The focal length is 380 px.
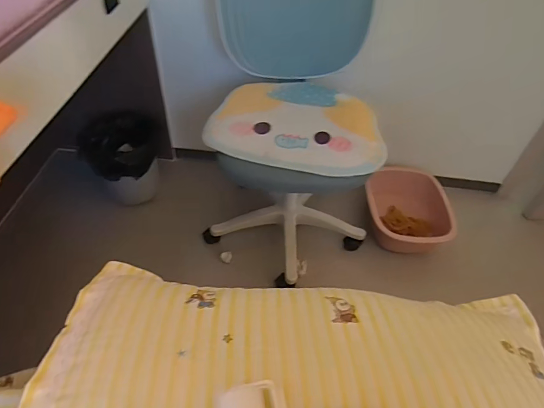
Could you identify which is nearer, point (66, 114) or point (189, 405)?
point (189, 405)

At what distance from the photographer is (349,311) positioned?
48.0 centimetres

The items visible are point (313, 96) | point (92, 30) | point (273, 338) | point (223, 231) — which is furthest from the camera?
point (223, 231)

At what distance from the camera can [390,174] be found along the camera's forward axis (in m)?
1.51

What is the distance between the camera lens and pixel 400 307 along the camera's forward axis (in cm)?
50.4

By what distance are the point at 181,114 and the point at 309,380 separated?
1256 millimetres

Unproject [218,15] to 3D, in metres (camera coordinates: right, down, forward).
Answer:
(-0.141, -0.499, 1.007)

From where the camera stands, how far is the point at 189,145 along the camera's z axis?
154.8 centimetres

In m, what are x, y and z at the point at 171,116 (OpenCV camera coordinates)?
(-0.383, -0.331, 1.448)

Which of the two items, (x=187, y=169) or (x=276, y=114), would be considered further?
(x=187, y=169)

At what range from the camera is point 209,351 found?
418 millimetres

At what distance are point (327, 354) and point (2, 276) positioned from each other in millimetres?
1135

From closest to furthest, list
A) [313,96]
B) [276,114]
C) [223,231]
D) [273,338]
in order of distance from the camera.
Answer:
[273,338] → [276,114] → [313,96] → [223,231]

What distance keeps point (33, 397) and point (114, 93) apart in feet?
3.59

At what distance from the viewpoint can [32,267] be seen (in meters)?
1.19

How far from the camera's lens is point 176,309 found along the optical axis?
0.47 metres

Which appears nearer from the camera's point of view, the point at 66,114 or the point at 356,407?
the point at 356,407

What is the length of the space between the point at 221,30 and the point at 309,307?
836 mm

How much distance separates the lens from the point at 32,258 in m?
1.19

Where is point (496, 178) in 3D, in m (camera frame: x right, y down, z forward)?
(0.946, -0.109, 1.606)

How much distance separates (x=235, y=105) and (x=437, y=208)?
2.693 feet

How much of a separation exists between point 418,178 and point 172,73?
977mm

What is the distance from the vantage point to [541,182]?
1.36 meters
